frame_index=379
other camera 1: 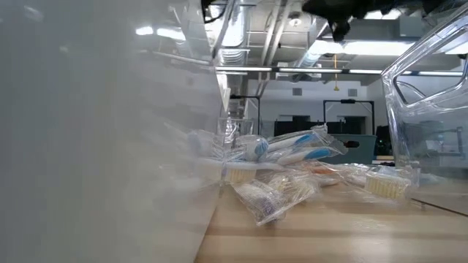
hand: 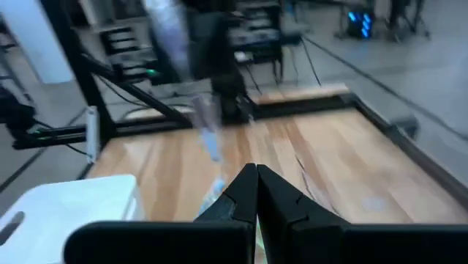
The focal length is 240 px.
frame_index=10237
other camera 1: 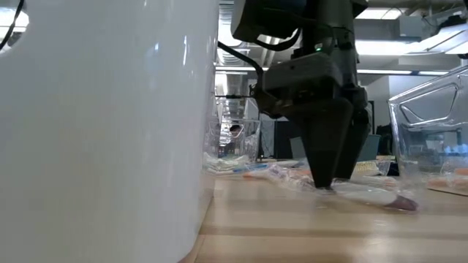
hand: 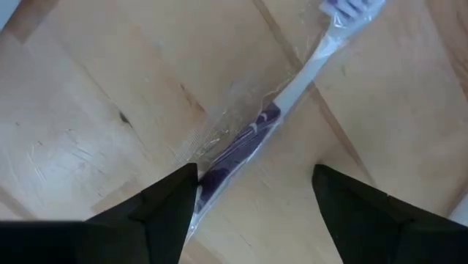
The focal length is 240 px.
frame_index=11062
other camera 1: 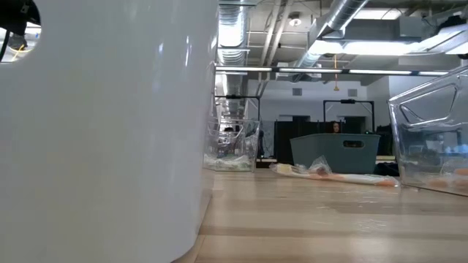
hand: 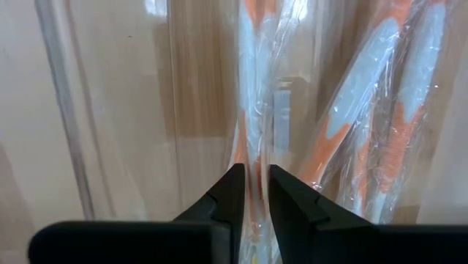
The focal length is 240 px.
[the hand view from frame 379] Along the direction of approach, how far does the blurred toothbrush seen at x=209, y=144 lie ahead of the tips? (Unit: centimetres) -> 13.0 centimeters in the pointing direction.
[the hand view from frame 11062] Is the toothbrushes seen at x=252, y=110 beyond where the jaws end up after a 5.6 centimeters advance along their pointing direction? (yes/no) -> No
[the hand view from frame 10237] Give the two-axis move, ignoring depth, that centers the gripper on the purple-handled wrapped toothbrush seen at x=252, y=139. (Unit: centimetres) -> 0.4 centimeters to the left and 2.0 centimeters up, then it's aligned.
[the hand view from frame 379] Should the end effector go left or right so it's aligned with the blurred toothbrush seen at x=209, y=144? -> Left for the blurred toothbrush seen at x=209, y=144.
